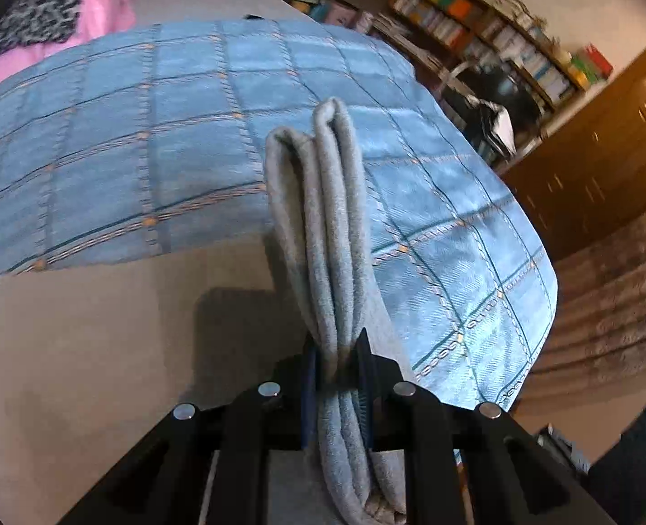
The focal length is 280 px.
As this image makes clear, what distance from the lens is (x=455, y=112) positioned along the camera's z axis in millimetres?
1196

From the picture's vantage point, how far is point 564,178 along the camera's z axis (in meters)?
1.350

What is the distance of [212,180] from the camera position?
0.874 ft

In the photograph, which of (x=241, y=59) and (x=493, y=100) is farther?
(x=493, y=100)

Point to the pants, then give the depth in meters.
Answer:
(323, 197), 0.116 meters

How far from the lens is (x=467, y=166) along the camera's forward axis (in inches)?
18.64

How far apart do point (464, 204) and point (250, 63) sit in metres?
0.435

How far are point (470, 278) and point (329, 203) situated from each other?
0.924ft

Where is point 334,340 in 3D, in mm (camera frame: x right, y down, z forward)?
(5, 31, 107)

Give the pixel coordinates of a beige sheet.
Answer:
[88, 356]

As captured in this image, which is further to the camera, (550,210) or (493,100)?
(550,210)

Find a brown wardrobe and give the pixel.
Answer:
[608,152]

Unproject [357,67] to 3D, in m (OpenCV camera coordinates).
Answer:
(0.071, -0.426, 0.496)

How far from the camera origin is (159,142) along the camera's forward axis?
259 millimetres

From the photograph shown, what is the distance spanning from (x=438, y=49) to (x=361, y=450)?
2.426 m

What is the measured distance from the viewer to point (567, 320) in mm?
981

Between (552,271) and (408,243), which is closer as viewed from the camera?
(408,243)

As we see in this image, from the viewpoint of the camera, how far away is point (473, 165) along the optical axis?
48.4cm

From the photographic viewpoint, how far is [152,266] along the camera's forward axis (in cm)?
19.6

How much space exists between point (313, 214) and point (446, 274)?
249mm
